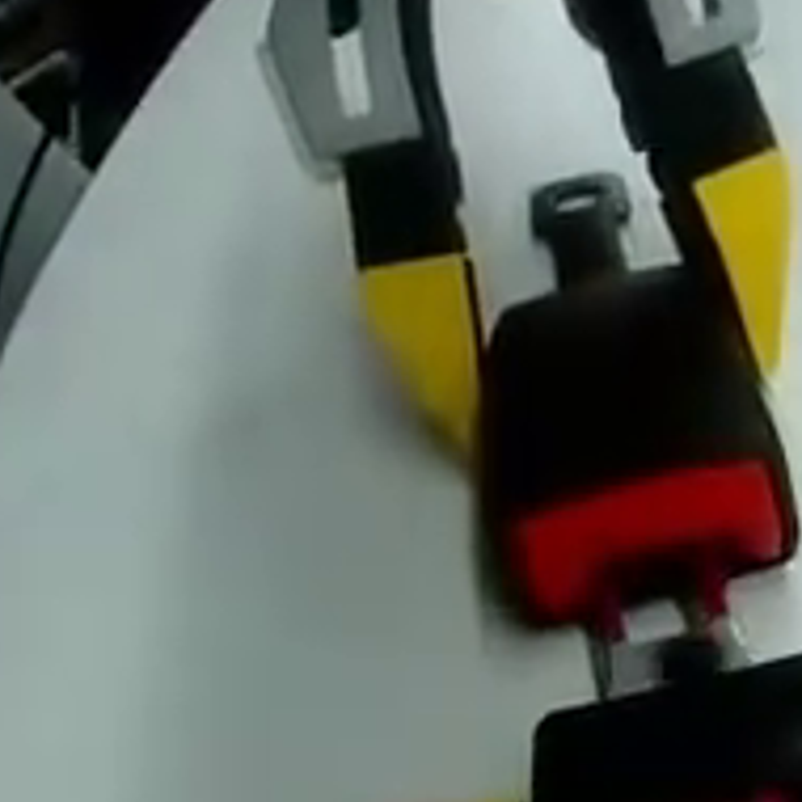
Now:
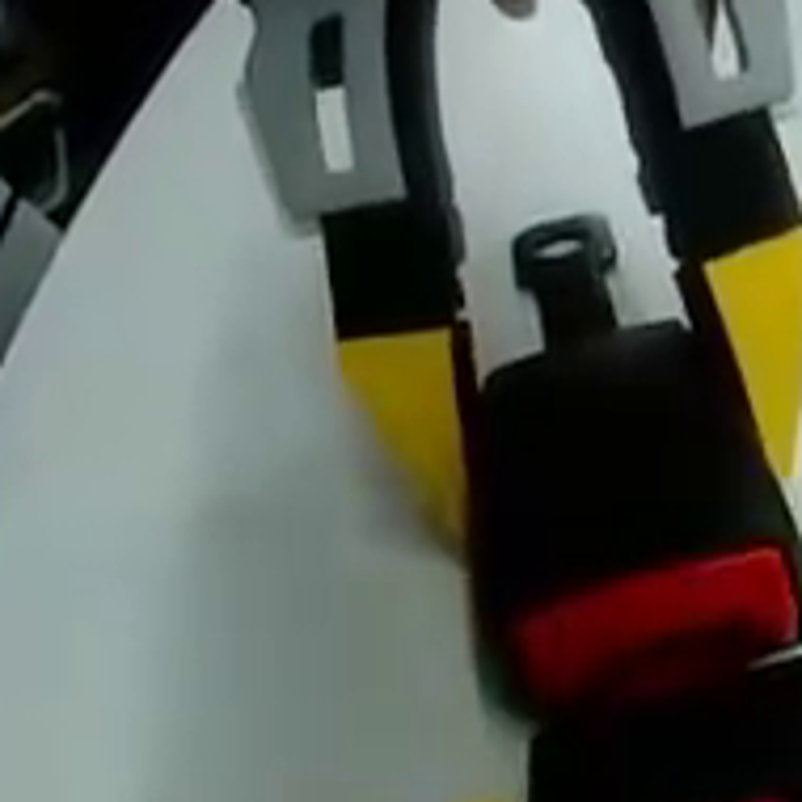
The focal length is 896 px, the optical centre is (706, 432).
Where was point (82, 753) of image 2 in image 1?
[94, 631]
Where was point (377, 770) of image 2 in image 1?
[376, 637]
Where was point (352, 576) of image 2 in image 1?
[361, 469]
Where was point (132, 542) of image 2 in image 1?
[153, 444]
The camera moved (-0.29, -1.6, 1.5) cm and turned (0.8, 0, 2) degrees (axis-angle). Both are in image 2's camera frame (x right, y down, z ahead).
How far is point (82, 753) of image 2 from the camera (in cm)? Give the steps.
Same point in image 1: (94, 631)
Lens distortion: too large to triangulate
Estimated depth ~ 14.2 cm
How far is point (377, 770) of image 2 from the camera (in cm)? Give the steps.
Same point in image 1: (376, 637)
Lens distortion: too large to triangulate
Estimated depth ~ 13.8 cm
